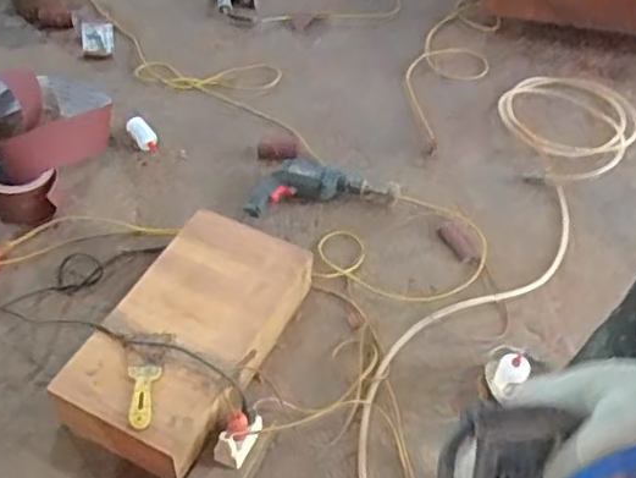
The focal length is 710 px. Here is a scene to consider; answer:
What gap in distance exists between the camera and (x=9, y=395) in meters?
1.399

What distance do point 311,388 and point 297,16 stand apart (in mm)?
1366

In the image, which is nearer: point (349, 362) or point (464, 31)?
point (349, 362)

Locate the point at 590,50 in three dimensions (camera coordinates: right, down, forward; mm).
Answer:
(819, -568, 2234)

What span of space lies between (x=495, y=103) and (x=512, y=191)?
353mm

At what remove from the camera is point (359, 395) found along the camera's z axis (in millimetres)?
1395

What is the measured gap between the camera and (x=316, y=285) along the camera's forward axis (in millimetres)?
1618

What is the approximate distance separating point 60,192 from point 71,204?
0.039m

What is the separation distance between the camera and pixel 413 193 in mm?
1817

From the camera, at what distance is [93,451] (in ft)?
4.299

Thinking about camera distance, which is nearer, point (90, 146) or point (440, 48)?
point (90, 146)

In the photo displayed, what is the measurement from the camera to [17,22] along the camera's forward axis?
2.373 metres

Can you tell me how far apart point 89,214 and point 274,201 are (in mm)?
453

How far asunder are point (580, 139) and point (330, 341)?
96.8cm

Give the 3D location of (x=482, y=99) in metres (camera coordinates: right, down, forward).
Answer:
(0.474, -0.403, 2.112)

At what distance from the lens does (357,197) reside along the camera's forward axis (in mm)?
1815

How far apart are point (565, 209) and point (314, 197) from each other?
0.616 meters

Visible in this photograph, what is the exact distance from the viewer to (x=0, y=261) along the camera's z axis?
5.151 feet

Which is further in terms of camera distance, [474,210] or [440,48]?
[440,48]

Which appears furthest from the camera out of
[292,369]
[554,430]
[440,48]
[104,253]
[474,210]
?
[440,48]

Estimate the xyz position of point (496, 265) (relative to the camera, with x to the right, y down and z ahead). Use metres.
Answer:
(0.435, 0.066, 1.790)

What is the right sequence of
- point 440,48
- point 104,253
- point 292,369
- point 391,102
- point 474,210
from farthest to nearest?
point 440,48, point 391,102, point 474,210, point 104,253, point 292,369

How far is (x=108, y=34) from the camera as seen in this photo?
2272 millimetres
